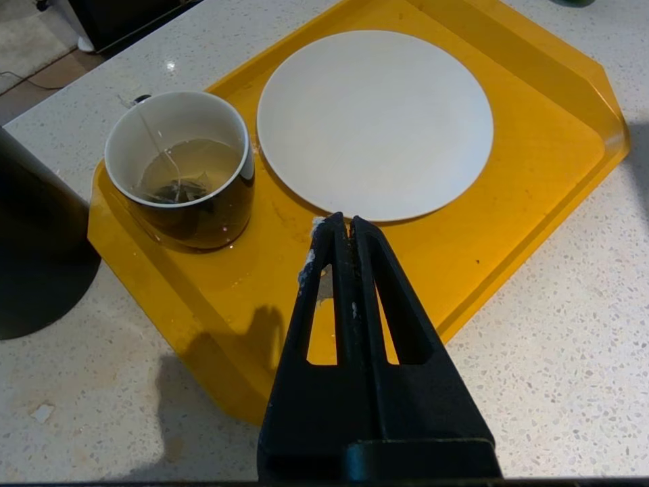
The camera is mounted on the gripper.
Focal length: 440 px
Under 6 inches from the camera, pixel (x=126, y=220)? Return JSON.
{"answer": false}

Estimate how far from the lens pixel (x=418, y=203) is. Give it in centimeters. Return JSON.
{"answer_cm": 35.8}

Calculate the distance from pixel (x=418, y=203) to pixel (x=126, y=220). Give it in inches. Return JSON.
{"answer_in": 9.0}

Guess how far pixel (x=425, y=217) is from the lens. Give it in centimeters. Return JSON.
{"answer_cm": 36.2}

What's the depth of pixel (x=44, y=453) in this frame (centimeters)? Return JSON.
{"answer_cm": 27.7}

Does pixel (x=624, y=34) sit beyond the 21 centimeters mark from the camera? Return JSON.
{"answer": true}

